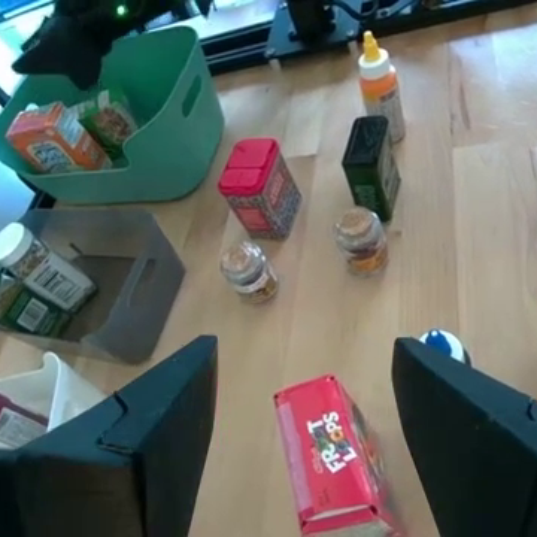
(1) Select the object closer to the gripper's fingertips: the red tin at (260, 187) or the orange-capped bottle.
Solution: the red tin
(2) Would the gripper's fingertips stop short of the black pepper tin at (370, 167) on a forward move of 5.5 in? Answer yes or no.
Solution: yes
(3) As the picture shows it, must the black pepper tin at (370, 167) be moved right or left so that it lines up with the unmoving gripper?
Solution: left
